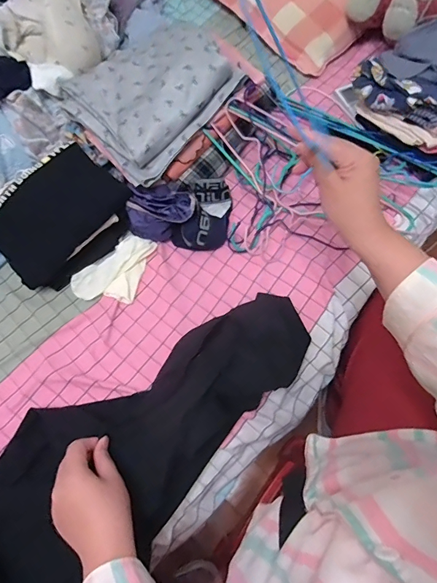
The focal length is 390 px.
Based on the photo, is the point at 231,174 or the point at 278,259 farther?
the point at 231,174

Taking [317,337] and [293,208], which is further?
[293,208]

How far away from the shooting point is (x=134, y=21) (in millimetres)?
880

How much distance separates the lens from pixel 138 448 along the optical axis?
1.714 feet

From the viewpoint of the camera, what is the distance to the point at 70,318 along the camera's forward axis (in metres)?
0.678

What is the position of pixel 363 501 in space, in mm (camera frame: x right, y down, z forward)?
(110, 159, 295)

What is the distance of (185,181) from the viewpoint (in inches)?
29.09

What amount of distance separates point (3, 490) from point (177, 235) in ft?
1.535

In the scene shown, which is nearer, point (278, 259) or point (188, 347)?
point (188, 347)

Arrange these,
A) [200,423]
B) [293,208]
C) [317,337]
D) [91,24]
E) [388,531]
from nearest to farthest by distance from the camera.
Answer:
[388,531]
[200,423]
[317,337]
[293,208]
[91,24]

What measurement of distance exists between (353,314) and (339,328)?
0.033 metres

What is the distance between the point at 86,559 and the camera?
0.405 m

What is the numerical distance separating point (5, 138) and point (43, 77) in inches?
5.16

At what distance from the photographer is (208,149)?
0.732 meters

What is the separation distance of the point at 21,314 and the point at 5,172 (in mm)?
273

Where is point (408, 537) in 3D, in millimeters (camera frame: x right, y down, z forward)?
(123, 159, 251)

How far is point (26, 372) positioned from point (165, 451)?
0.278 meters

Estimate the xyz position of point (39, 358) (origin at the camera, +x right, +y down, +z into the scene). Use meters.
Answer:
(-0.299, 0.112, 0.647)

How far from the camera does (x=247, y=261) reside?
0.697m

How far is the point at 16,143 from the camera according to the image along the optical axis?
0.730m

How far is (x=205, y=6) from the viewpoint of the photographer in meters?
0.982

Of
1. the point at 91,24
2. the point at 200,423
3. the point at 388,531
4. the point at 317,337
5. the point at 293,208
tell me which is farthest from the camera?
the point at 91,24

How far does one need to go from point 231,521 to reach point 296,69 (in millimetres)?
1089
